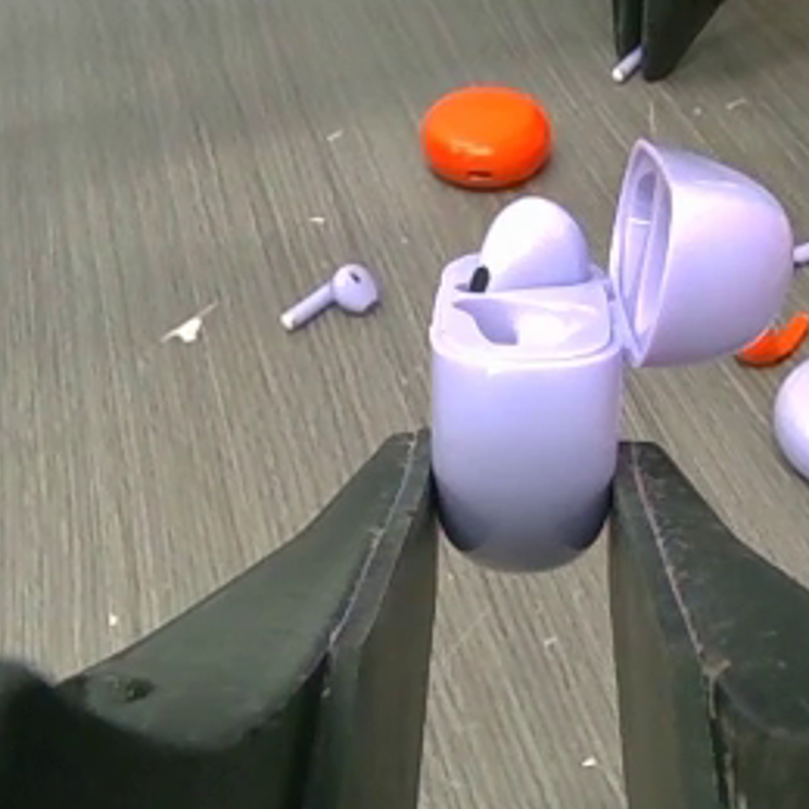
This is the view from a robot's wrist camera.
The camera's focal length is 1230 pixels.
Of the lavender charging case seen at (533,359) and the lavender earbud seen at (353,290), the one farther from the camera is the lavender earbud.
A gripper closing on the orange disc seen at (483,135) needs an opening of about 5 cm.
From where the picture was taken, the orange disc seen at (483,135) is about 45 cm away.
